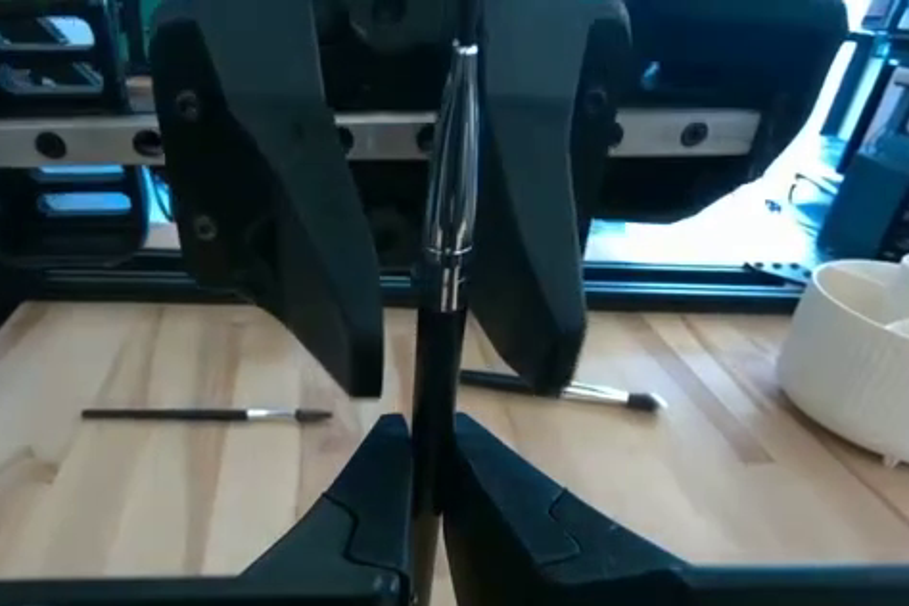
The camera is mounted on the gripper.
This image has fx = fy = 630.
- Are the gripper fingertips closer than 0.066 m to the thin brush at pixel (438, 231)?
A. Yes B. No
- A
